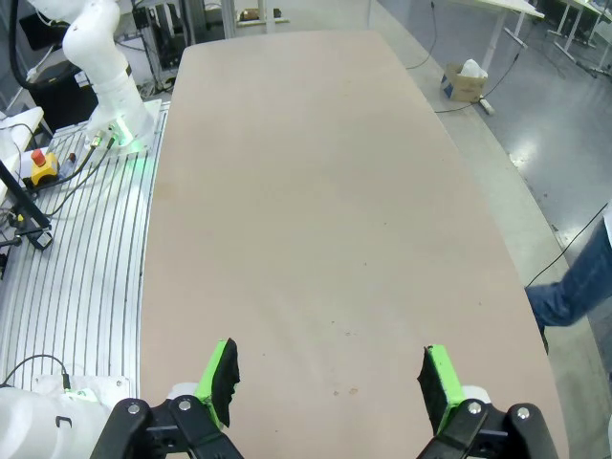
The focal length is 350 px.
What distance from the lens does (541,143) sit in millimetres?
2046

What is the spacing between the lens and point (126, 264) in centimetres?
66.8

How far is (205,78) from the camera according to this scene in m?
0.792

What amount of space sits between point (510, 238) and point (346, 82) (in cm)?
136.6

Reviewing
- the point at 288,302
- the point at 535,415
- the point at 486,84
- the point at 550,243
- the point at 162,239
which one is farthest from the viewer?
the point at 486,84

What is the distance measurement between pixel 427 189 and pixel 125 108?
781 mm

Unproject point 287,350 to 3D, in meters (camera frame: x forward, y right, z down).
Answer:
(0.444, -0.026, 0.149)

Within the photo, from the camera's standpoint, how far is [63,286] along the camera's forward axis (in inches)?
25.07

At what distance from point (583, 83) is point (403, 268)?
4126mm

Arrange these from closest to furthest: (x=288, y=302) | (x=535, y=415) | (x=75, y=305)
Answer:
(x=535, y=415) < (x=288, y=302) < (x=75, y=305)

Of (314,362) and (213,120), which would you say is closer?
(314,362)

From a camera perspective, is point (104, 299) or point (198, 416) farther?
point (104, 299)

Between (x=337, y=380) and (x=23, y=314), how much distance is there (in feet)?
2.388

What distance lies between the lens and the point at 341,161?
24.67 inches

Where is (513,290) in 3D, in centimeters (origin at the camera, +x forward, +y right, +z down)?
(48.5, 33.6, 8.3)

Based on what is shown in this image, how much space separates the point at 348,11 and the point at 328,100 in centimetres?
344.4

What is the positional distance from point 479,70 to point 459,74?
0.764ft

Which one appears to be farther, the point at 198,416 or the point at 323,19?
the point at 323,19

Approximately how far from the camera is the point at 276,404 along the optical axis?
0.405m

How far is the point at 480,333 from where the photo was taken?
450 mm

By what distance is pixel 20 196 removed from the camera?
1.628 feet

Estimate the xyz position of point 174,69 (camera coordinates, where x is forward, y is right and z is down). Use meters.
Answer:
(2.304, -1.028, -1.320)

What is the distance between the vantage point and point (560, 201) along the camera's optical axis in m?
1.770
